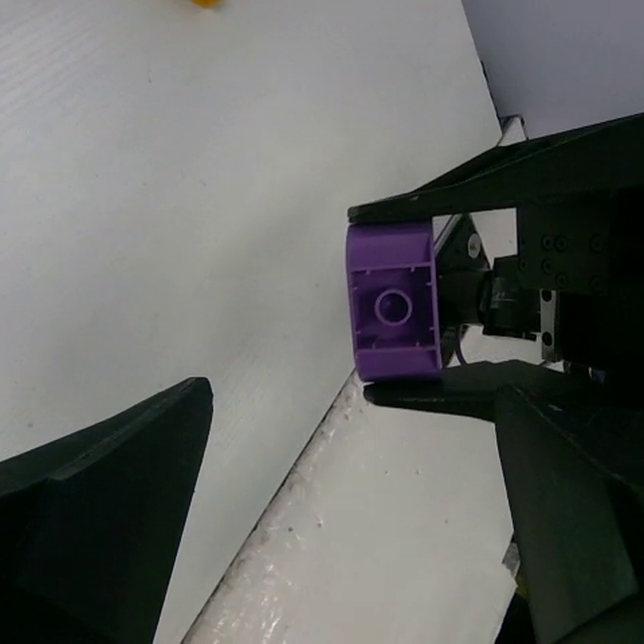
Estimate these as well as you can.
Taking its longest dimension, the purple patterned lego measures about 5.4 cm.
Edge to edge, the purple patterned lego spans 3.0 cm.
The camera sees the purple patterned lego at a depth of 18.3 cm.
